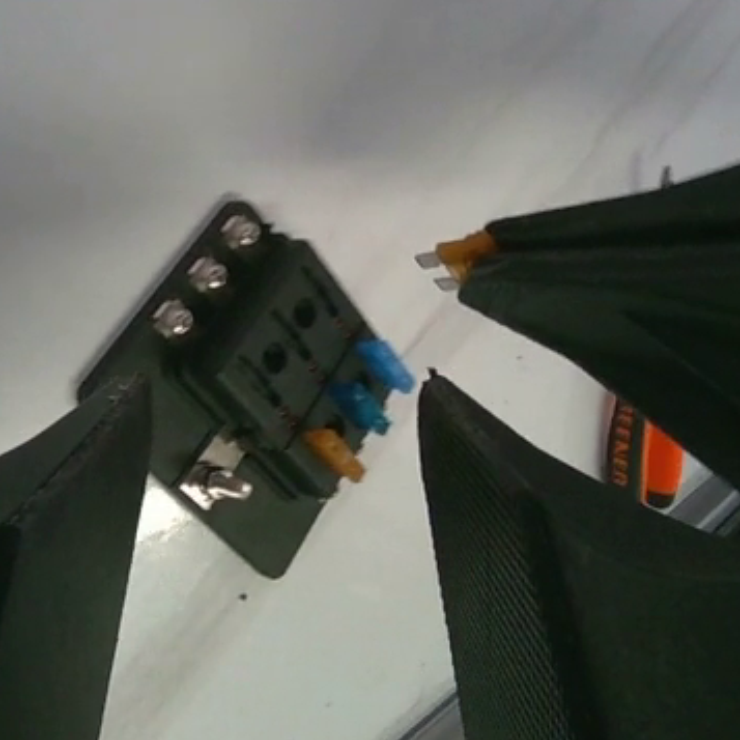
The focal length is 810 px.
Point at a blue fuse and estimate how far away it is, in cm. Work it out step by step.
Pixel: (378, 355)
Edges: (367, 340), (405, 392)
Span in the image = √((405 − 367)² + (392 − 340)²) = 64 px
Real span ≈ 1.9 cm
Depth = focal length × real span ÷ span in the image = 810 × 1.9 ÷ 64 = 24.0 cm
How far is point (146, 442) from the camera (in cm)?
14.9
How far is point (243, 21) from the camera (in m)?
0.22
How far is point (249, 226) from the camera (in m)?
0.21
